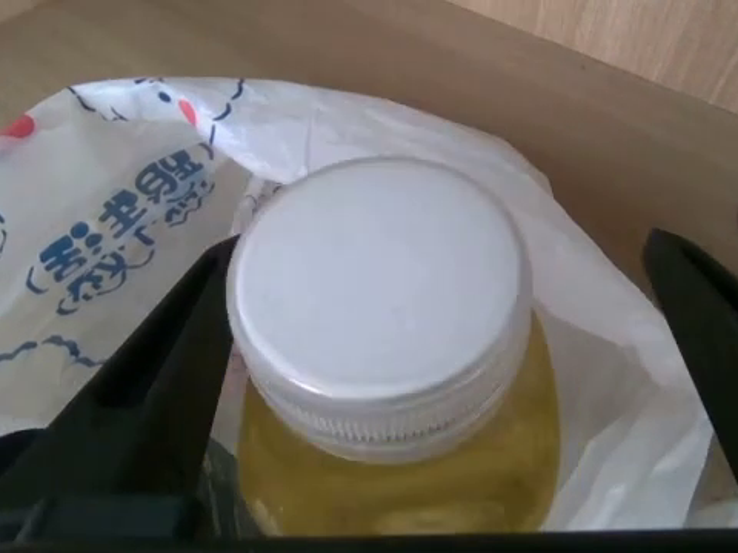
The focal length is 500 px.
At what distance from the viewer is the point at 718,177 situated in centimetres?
30.5

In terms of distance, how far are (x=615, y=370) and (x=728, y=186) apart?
0.695 feet

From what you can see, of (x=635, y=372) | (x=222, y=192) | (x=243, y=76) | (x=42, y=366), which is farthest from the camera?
(x=243, y=76)

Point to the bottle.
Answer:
(382,307)

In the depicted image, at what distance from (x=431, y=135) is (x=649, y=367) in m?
0.12

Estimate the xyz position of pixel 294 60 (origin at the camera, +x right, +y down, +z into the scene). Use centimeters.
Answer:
(-5.8, -17.2, 40.4)

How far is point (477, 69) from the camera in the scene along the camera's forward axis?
1.259 ft

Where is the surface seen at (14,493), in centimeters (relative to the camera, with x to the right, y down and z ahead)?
(-4.3, 2.7, 6.4)

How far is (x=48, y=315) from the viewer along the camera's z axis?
24.8cm

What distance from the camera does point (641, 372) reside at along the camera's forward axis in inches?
6.45

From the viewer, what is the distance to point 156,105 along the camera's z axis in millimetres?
242

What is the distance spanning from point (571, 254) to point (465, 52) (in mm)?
286

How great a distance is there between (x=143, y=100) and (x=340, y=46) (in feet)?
0.71

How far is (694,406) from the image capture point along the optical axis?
0.14 m

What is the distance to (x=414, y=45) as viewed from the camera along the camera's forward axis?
407 mm

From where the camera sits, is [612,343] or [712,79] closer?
[612,343]

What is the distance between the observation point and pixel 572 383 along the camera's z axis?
177 millimetres

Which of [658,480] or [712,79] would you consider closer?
[658,480]

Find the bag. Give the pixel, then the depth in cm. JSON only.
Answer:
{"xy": [83, 231], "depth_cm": 26.0}
